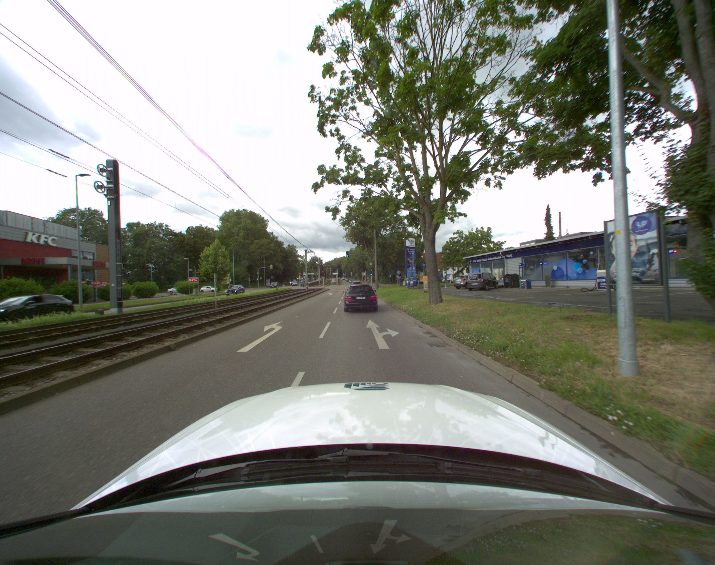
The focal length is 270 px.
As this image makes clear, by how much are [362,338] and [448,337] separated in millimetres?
2284

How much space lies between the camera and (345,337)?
299 inches

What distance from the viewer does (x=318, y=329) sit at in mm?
8944

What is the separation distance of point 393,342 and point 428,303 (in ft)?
21.3

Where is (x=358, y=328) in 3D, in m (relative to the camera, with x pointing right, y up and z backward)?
(-0.13, -1.58, -8.90)

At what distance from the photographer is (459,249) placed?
49438mm

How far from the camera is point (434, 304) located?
41.2 ft

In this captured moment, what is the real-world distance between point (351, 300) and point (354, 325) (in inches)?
132

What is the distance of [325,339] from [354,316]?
4.99 meters

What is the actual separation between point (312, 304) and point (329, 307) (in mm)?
2768

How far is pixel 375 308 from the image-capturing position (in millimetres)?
13912

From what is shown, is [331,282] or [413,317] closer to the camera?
[413,317]

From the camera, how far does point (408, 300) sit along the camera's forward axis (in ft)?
54.4

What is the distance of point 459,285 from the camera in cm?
3122

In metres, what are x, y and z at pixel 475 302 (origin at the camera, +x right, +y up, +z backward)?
(4.83, -0.91, -11.39)

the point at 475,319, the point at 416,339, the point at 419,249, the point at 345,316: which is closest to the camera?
the point at 416,339

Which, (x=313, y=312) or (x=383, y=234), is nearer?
(x=313, y=312)

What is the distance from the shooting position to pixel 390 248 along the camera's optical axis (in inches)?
1607

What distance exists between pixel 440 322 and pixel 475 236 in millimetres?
40986

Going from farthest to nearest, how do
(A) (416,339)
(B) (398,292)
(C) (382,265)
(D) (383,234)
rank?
1. (C) (382,265)
2. (D) (383,234)
3. (B) (398,292)
4. (A) (416,339)

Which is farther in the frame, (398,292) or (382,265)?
(382,265)

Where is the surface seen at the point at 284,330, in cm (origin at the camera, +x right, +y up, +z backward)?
(-251, -158, -860)

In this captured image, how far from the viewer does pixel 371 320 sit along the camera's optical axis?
1083 centimetres
